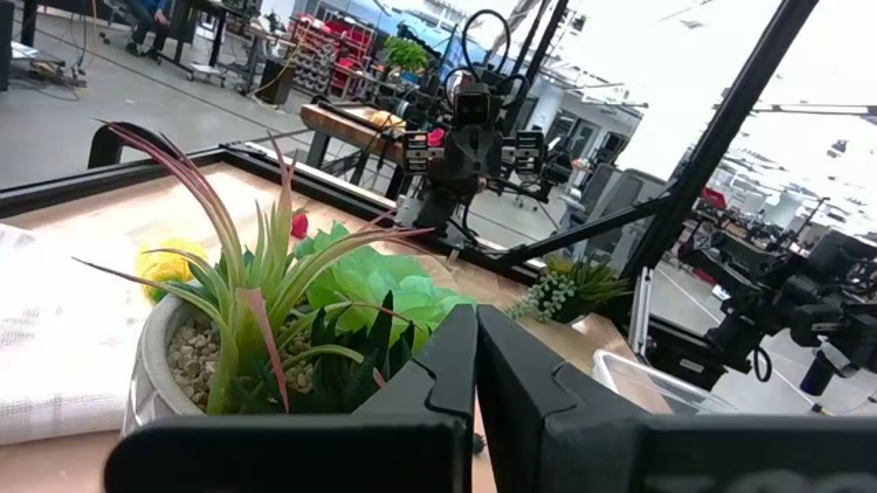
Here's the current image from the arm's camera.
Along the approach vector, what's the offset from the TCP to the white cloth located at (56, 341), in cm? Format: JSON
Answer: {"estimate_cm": 13.3}
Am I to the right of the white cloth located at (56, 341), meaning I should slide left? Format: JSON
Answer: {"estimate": true}
